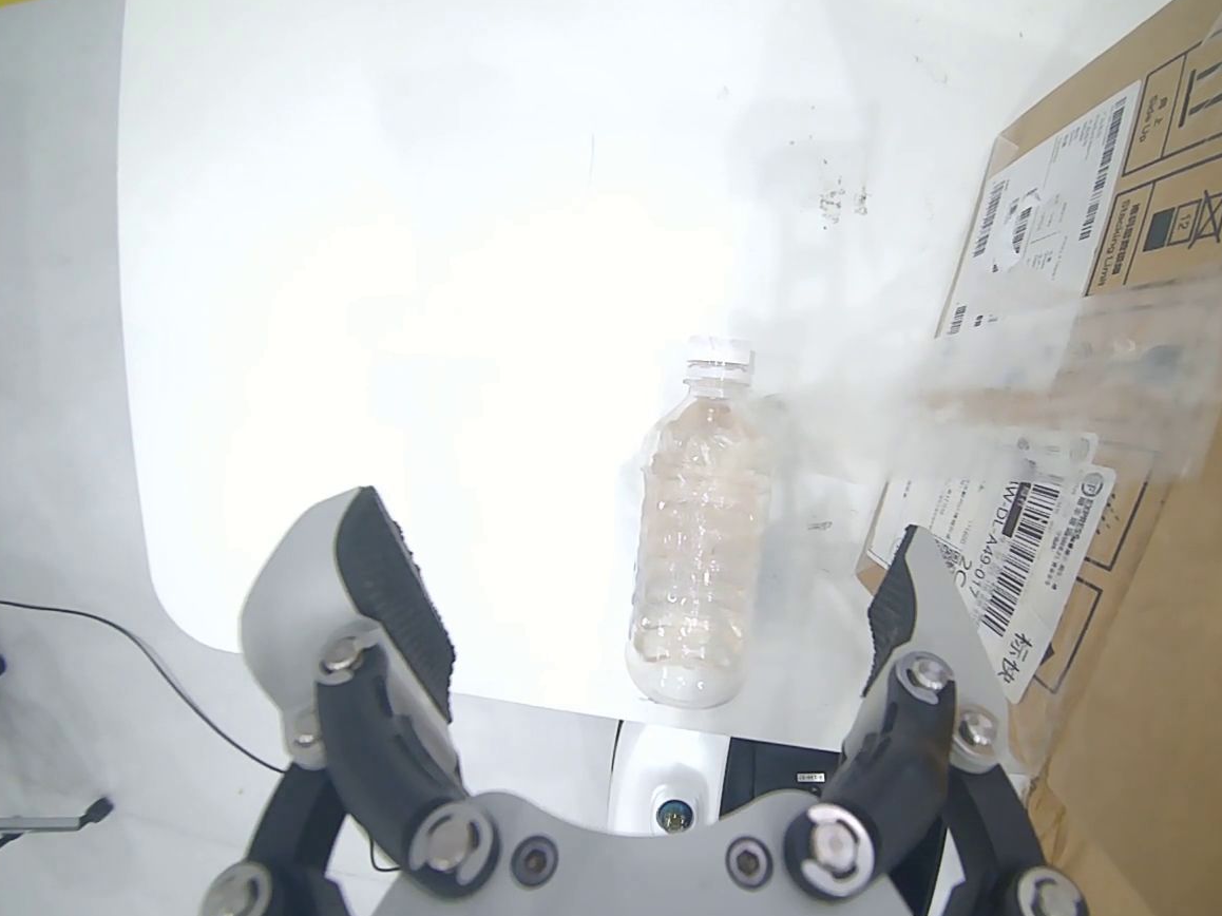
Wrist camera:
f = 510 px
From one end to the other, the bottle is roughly 194 mm.
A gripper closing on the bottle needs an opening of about 59 mm.
